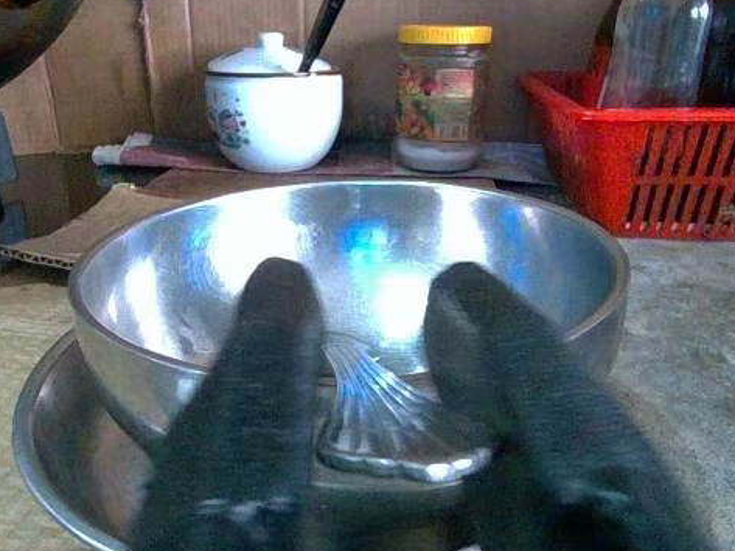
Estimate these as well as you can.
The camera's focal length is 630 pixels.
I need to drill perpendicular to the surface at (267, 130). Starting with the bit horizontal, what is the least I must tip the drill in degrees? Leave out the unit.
11
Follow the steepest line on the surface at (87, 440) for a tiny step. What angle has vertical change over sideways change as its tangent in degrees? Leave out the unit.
27
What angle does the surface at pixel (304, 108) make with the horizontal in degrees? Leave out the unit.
86
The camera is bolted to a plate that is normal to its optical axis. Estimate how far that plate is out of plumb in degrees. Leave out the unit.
25
